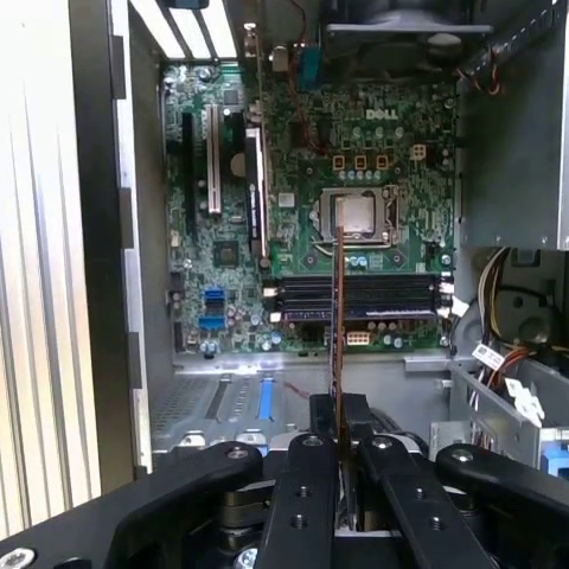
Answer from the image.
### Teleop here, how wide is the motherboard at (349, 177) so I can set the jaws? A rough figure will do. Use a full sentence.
The real width of the motherboard at (349, 177) is roughly 24 cm.

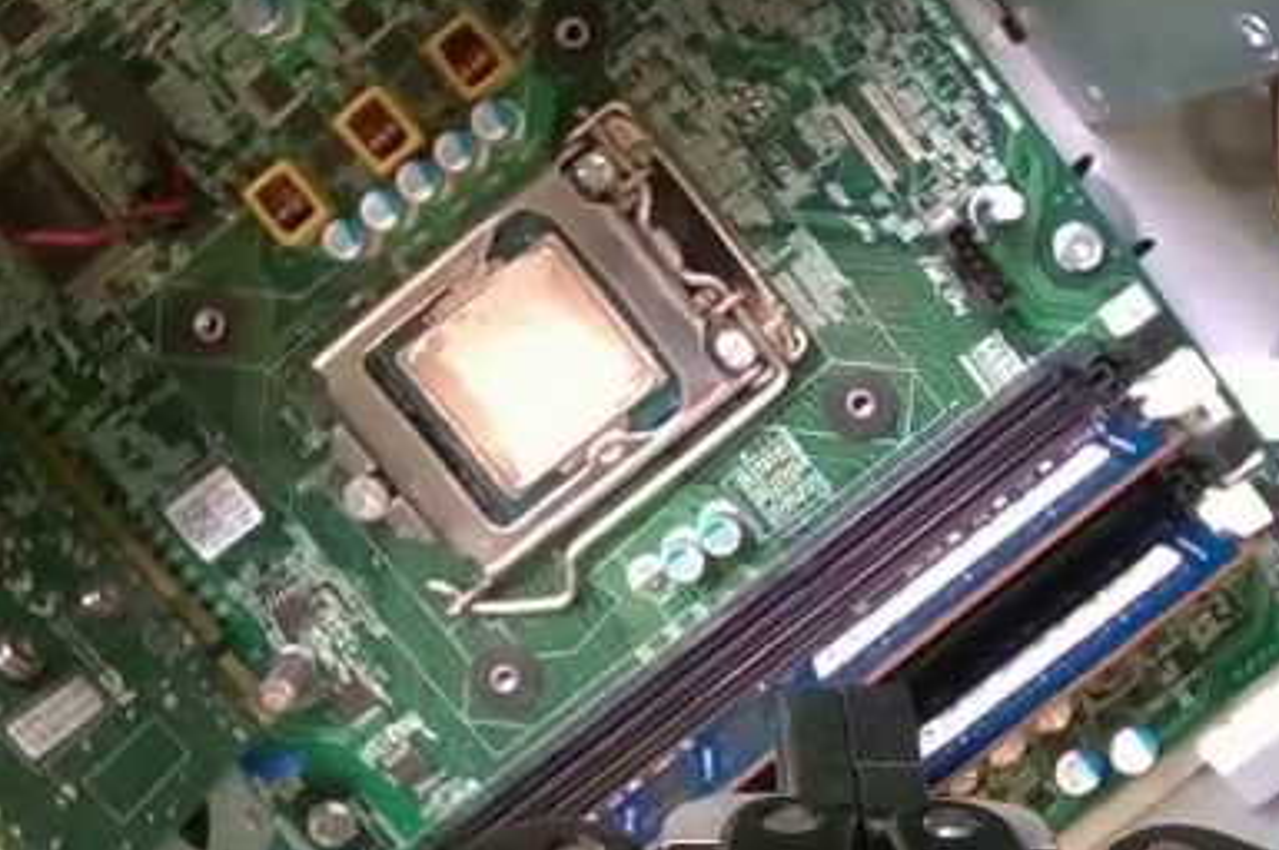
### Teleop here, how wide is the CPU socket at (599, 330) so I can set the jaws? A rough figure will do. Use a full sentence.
The real width of the CPU socket at (599, 330) is roughly 7 cm.

